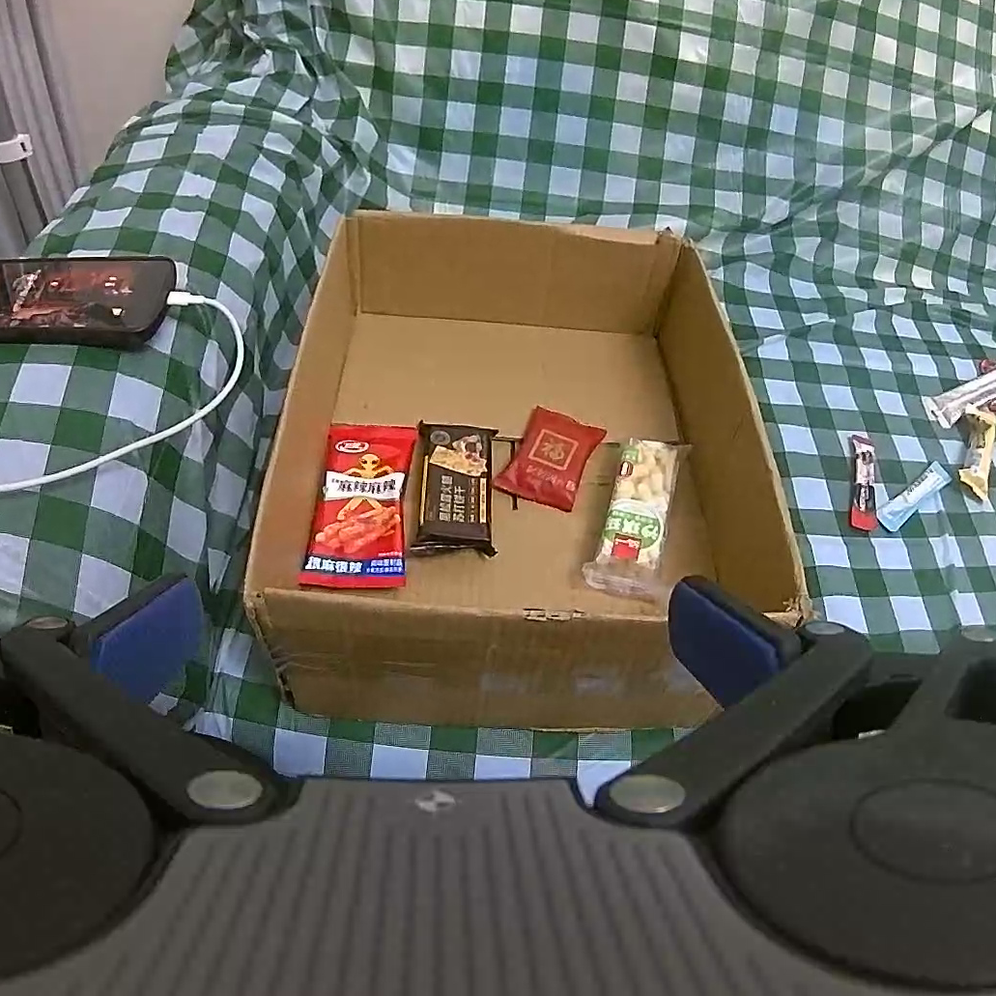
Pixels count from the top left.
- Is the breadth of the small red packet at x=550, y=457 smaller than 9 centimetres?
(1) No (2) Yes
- 2
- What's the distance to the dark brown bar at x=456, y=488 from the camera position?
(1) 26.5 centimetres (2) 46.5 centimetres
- 2
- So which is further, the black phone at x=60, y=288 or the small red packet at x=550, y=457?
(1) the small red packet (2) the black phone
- 1
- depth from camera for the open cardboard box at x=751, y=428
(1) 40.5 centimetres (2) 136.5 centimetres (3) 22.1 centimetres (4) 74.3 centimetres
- 1
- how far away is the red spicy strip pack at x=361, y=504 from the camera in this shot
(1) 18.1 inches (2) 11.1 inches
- 1
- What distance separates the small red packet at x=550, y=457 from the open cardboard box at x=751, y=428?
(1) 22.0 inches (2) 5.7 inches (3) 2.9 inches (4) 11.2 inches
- 2
